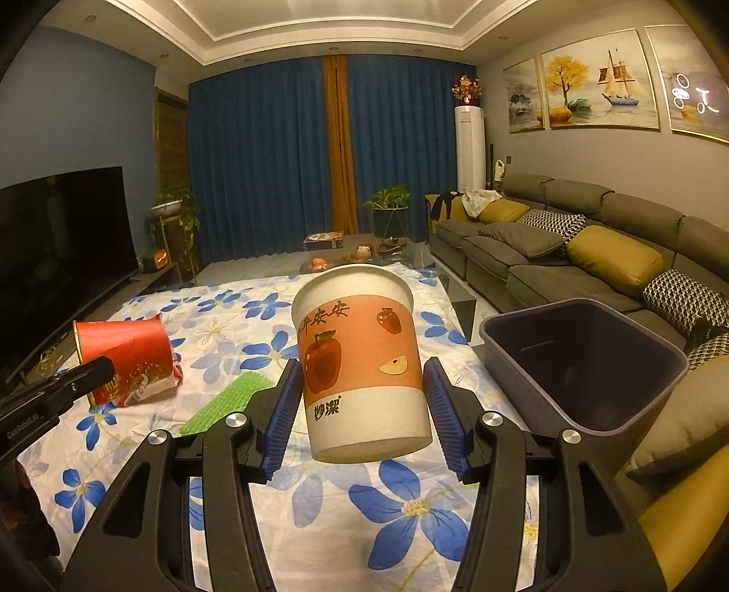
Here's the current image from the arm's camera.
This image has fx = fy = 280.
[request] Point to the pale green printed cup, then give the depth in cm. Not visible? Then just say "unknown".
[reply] unknown
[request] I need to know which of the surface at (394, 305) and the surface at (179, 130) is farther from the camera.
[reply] The surface at (179, 130).
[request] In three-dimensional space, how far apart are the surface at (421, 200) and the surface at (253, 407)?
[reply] Around 348.3 cm.
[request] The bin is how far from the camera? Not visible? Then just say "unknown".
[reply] Around 33.8 cm.
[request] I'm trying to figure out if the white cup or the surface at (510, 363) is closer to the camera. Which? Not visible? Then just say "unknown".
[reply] The white cup.
